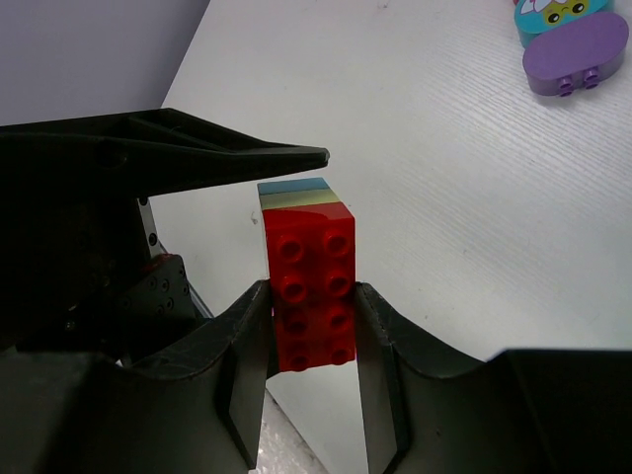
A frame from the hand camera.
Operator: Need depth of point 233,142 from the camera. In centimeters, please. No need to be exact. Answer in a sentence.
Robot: I'd say 16 centimetres.
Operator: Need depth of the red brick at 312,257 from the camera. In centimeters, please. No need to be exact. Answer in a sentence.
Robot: I'd say 14 centimetres.
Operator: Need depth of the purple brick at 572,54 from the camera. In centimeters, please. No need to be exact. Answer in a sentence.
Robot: I'd say 27 centimetres.
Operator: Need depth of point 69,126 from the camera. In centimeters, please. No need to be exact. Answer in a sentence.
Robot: I'd say 13 centimetres.
